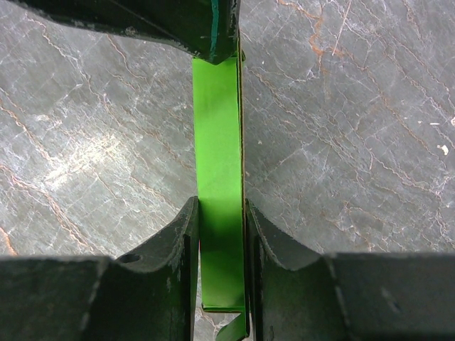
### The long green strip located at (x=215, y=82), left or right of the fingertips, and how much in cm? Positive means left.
0.2

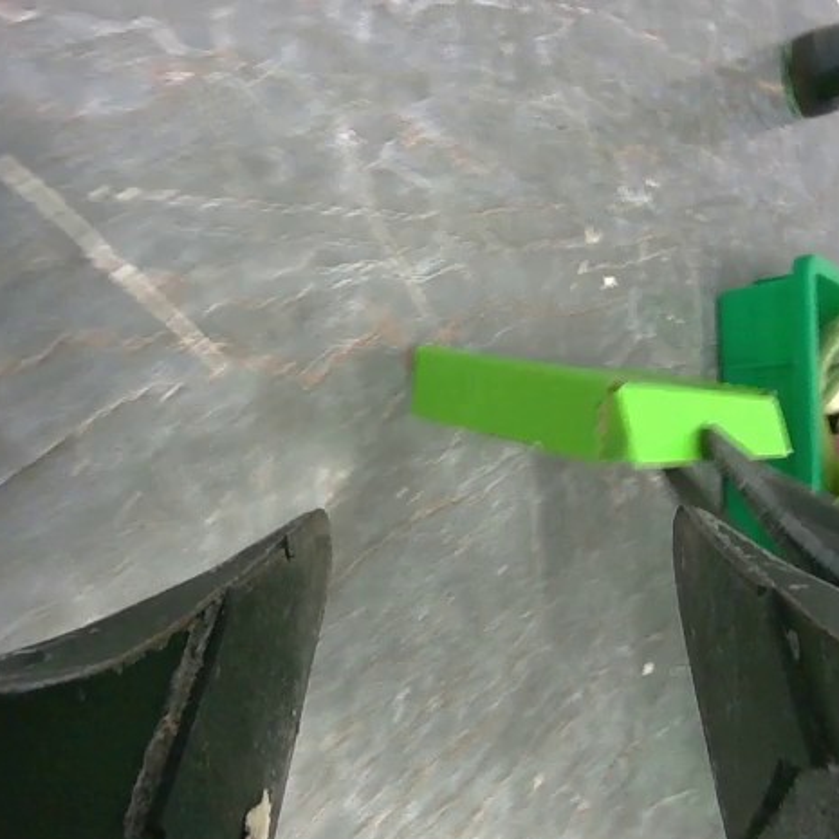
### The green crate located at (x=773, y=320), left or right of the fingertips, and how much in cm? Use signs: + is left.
-16.0

